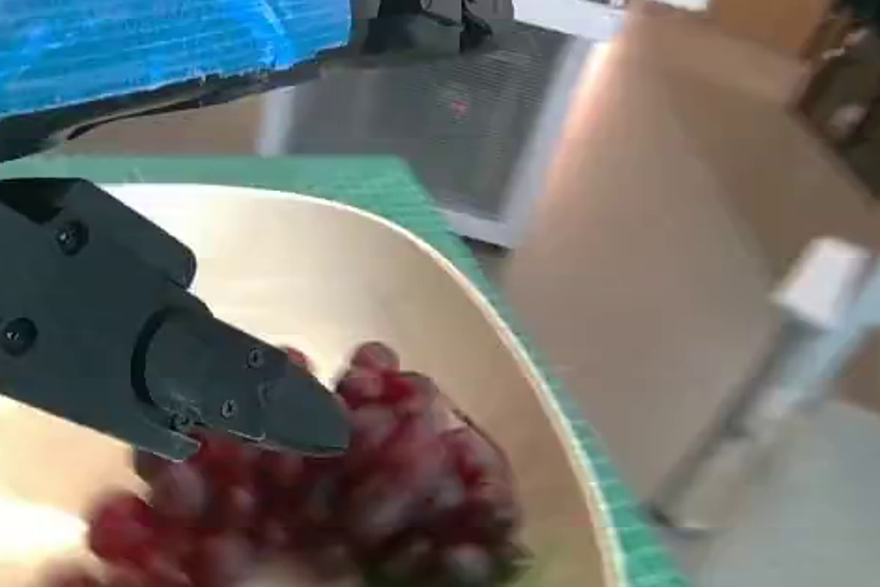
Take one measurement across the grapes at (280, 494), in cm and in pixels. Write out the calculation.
Real span ≈ 13.1 cm
Edges: (88, 525), (506, 459)
Span in the image = sqrt((506 - 88)^2 + (525 - 459)^2) = 423 px
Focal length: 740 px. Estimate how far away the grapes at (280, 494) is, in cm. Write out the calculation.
Depth = focal length * real span / span in the image = 740 * 13.1 / 423 = 22.9 cm
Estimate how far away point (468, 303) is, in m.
0.293
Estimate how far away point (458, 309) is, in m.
0.295
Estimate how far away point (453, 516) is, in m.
0.217
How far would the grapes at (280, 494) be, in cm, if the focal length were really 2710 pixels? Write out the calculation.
Depth = focal length * real span / span in the image = 2710 * 13.1 / 423 = 83.9 cm
